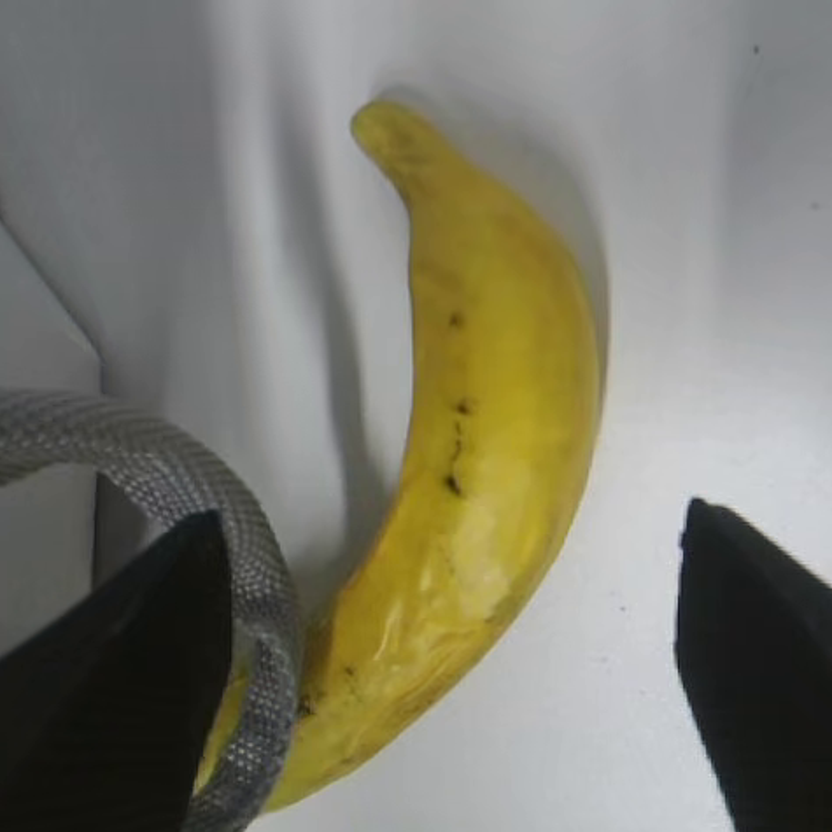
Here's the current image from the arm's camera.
<question>The arm sets a ruler down so it separates the grey strap @ column 172, row 480 from the banana @ column 503, row 421. Which side of the ruler is the grey strap @ column 172, row 480 on in the image, right or left?</question>
<answer>left</answer>
<question>If a scanner moves across this frame right to left, which of the banana @ column 503, row 421 or the grey strap @ column 172, row 480 gets scanned earlier?</question>
<answer>the banana</answer>
